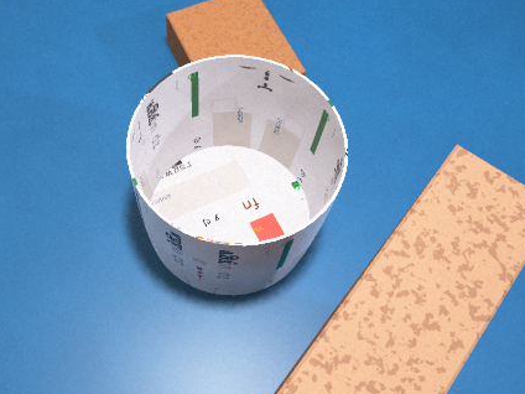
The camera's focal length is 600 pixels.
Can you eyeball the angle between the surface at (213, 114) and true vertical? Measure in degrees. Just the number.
3
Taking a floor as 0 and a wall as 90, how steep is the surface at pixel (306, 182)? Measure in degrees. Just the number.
84
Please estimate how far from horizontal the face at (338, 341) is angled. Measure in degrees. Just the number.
0
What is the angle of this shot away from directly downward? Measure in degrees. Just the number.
27
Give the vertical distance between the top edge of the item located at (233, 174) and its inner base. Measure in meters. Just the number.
0.067
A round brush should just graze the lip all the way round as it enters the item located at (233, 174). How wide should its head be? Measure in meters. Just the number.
0.085
